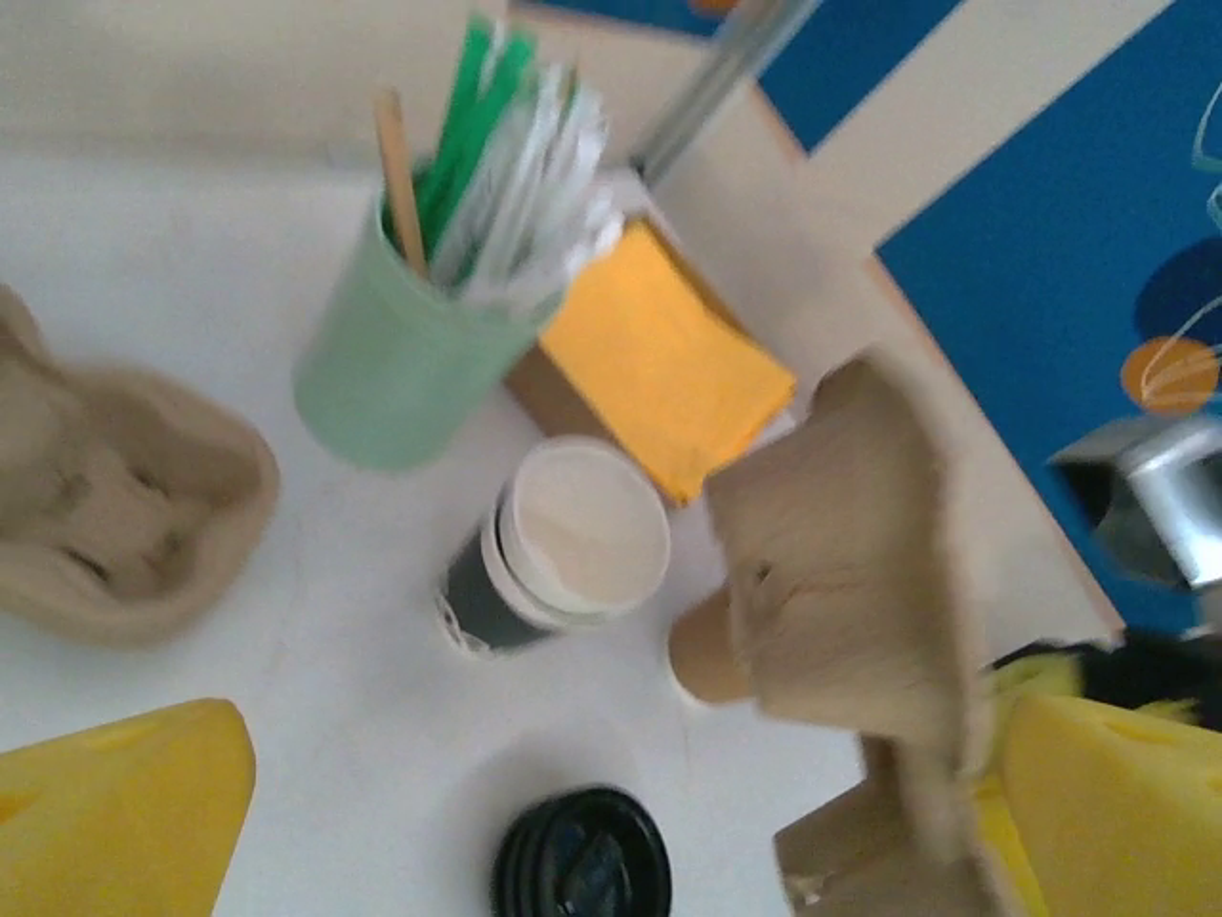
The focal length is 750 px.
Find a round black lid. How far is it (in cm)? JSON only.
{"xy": [585, 862], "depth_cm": 37.8}
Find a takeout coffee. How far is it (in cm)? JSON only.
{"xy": [568, 549], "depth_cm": 34.5}
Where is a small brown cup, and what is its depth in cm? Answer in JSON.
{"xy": [705, 652], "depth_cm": 46.3}
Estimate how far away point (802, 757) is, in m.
0.536
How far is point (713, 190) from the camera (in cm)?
80.1
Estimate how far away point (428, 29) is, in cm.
53.2
